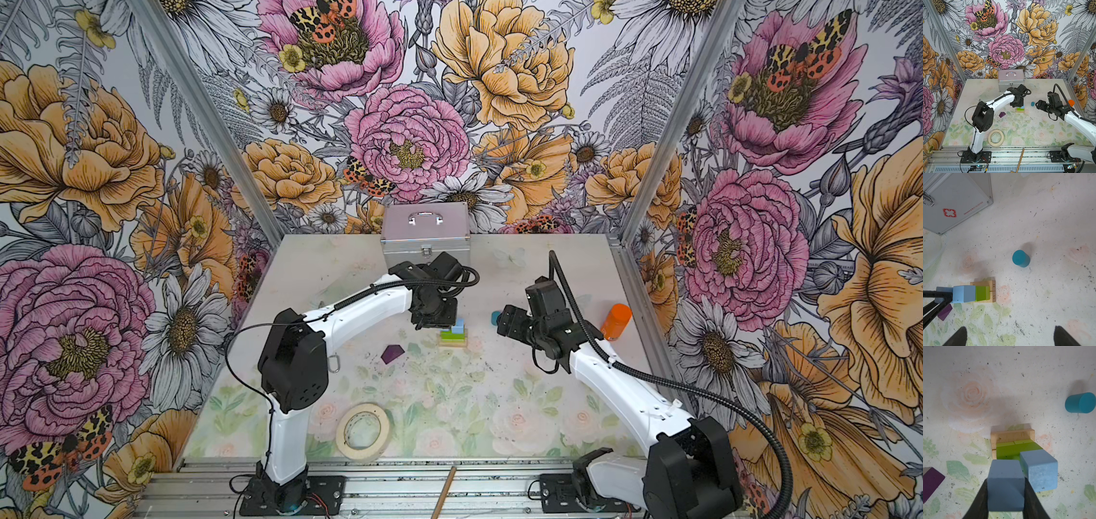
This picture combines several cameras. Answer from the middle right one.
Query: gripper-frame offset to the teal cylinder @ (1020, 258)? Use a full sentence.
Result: Measured from the fingertips in the gripper frame, the teal cylinder @ (1020, 258) lies 22 millimetres to the right, 11 millimetres up and 142 millimetres forward.
